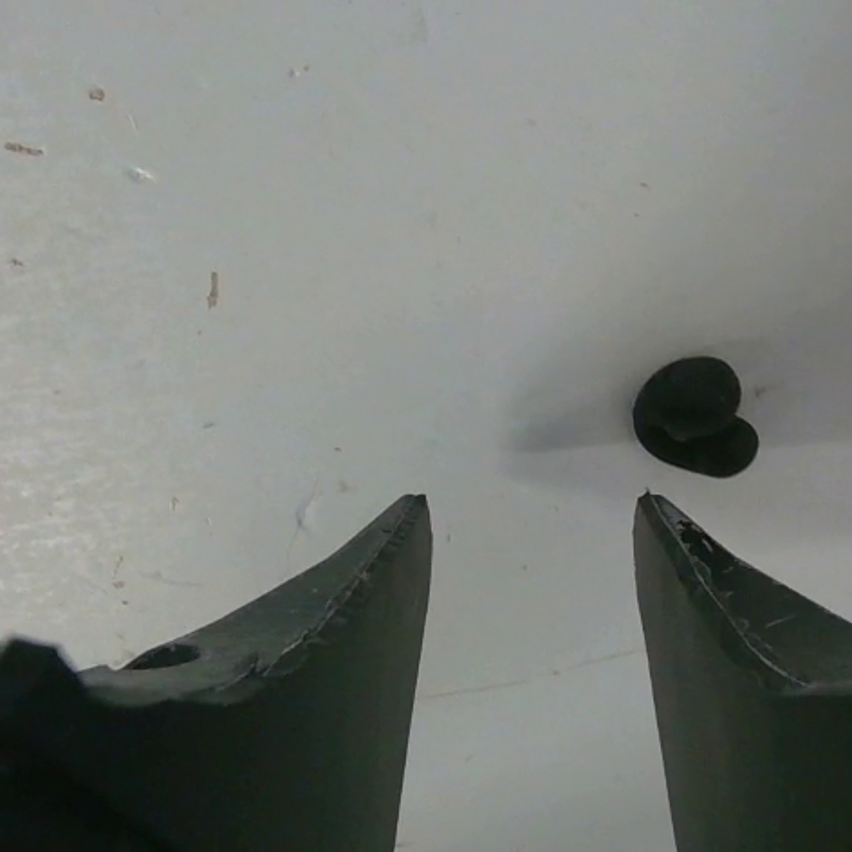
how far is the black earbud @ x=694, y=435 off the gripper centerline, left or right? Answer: Right 3.3 centimetres
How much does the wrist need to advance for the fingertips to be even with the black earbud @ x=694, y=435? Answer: 1.6 centimetres
